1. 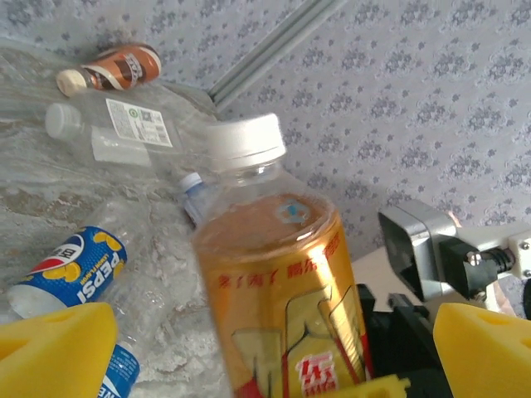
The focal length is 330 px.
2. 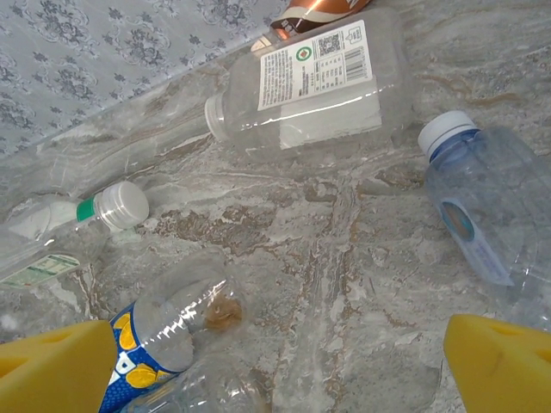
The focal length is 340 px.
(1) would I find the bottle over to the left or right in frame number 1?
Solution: left
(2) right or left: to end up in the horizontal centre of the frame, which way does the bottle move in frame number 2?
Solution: right
